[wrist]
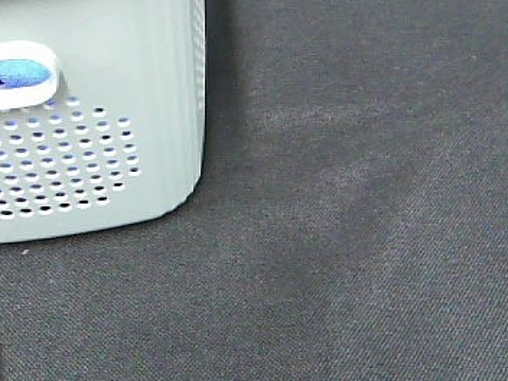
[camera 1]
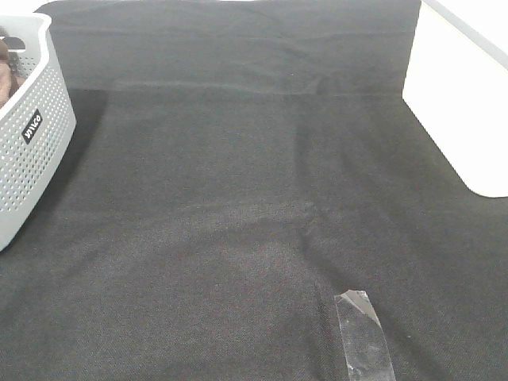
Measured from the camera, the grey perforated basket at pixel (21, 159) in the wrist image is 352 millimetres away.
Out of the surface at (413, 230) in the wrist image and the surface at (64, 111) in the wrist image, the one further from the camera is the surface at (413, 230) in the wrist image.
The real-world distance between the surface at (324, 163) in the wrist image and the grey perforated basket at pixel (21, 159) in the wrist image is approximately 190 millimetres.
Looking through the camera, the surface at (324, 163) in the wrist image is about 456 millimetres away.
